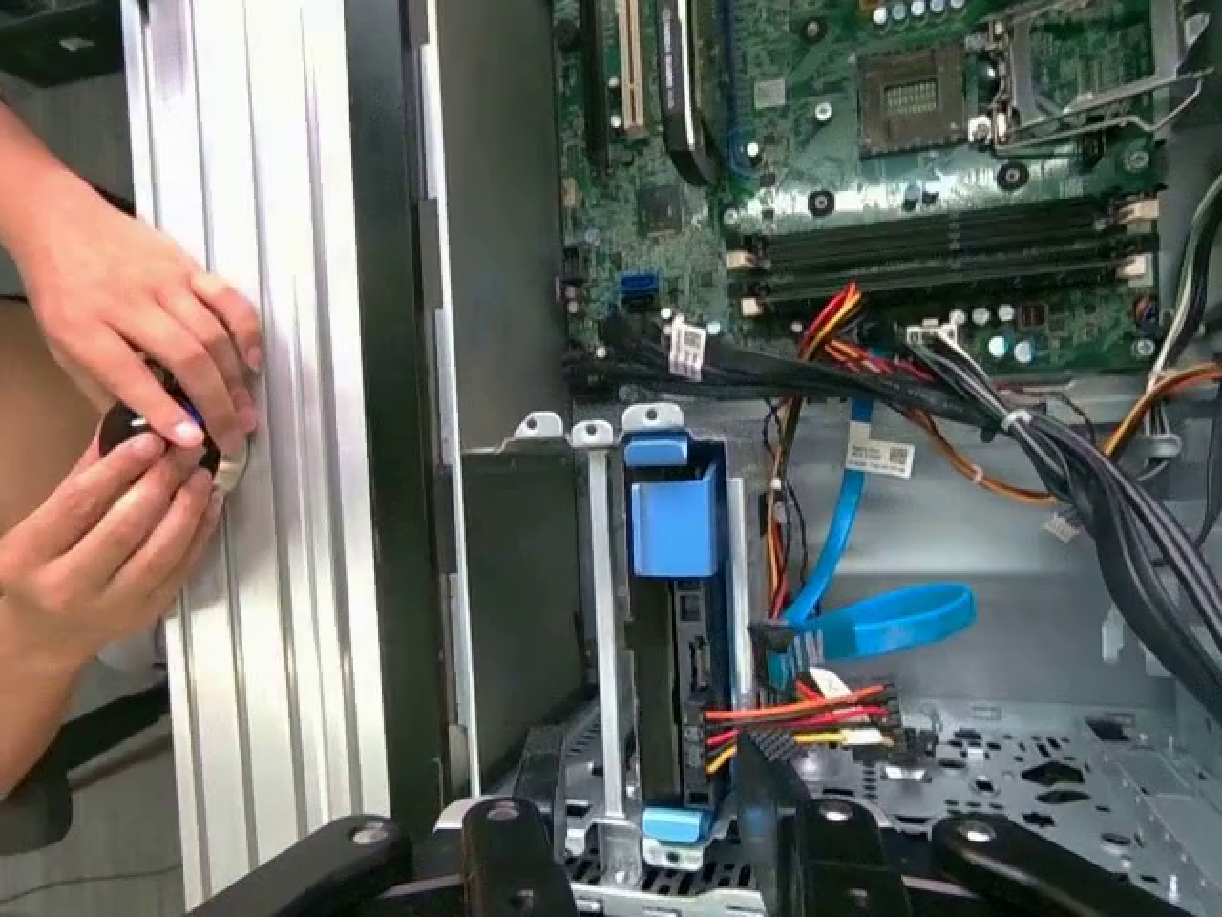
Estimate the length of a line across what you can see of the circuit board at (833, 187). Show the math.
True size ≈ 24.4 cm
Endpoints: (562, 187), (1158, 187)
Size in pixels = 1158 - 562 = 596 px
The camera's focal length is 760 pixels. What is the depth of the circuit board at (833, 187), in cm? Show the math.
Depth = focal length × true size / size in pixels = 760 × 24.4 / 596 = 31.1 cm
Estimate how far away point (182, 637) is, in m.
0.476
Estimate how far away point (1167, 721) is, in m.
0.303
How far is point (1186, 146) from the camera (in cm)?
29.2
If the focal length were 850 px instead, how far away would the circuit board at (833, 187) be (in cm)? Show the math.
Depth = focal length × true size / size in pixels = 850 × 24.4 / 596 = 34.8 cm
